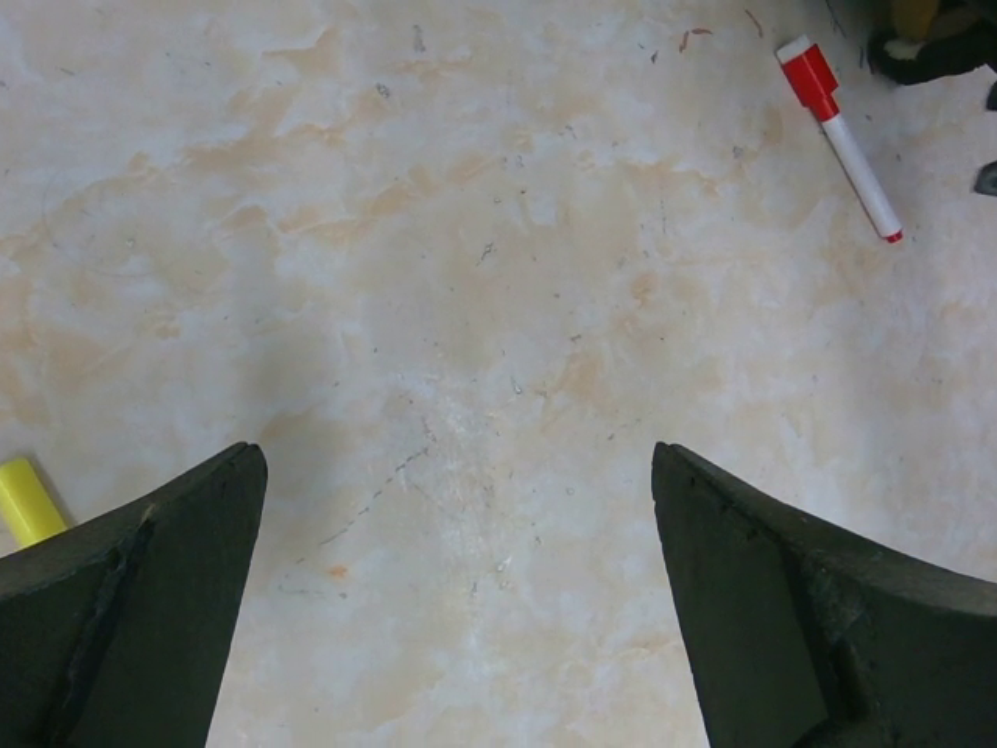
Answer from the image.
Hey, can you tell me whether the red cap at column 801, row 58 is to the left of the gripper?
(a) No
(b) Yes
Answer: a
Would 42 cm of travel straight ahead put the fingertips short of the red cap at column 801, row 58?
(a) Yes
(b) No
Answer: b
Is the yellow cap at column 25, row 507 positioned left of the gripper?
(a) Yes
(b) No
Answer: a
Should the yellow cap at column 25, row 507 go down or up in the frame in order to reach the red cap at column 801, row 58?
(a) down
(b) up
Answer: b
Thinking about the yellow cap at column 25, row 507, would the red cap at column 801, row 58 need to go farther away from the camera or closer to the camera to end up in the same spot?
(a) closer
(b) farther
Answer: a
